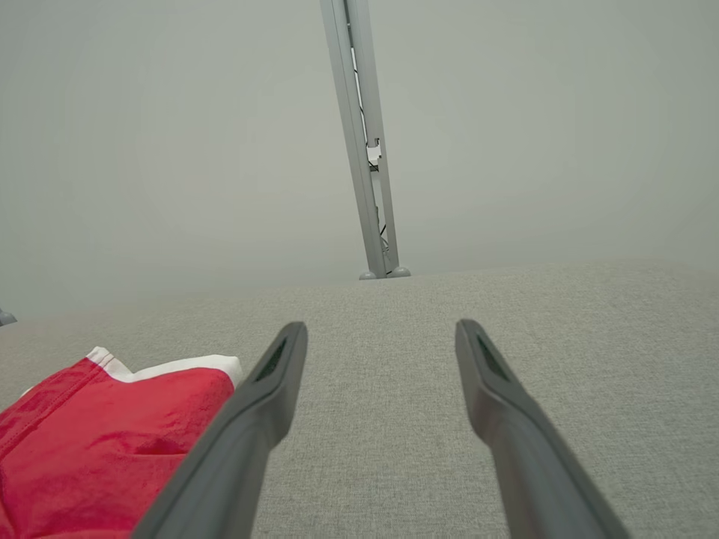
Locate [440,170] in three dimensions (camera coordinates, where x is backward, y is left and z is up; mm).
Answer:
(-699, -151, 183)

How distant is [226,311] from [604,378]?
0.405 meters

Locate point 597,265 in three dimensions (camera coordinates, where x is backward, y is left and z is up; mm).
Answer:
(-439, -291, 5)

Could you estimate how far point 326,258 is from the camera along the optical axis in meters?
0.800

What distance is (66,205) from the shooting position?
2.663 ft

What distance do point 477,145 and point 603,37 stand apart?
0.239 m

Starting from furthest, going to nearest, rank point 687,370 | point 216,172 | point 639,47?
point 216,172 > point 639,47 > point 687,370

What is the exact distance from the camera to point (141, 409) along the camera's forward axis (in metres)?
0.249

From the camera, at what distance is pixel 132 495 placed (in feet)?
0.673

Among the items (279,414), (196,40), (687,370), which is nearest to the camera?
(279,414)

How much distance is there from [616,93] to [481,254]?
34.7 centimetres

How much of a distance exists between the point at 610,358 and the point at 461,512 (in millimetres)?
180

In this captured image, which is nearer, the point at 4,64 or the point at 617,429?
the point at 617,429

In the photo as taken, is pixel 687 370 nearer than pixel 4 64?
Yes

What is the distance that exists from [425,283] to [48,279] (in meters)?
0.942

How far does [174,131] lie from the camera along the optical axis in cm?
71.9

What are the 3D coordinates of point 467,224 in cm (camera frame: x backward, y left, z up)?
(-73.5, -21.5, 8.9)

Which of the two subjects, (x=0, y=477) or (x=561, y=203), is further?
(x=561, y=203)

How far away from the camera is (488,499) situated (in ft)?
0.656

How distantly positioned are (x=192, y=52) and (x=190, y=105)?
0.278ft

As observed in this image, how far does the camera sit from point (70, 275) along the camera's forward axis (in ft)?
2.922

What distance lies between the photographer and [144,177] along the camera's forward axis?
0.766 meters

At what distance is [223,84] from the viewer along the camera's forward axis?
2.214ft
